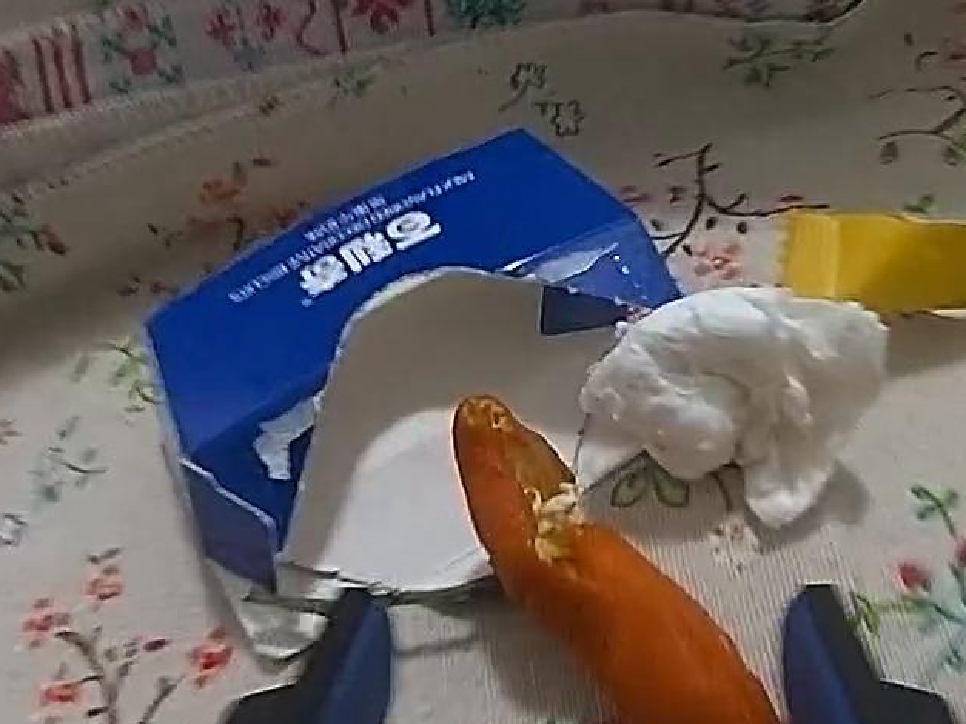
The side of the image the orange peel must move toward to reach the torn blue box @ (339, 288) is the left.
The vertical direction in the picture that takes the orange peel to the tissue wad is up.
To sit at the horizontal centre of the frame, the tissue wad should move left.
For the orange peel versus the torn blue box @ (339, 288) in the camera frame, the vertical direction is down.
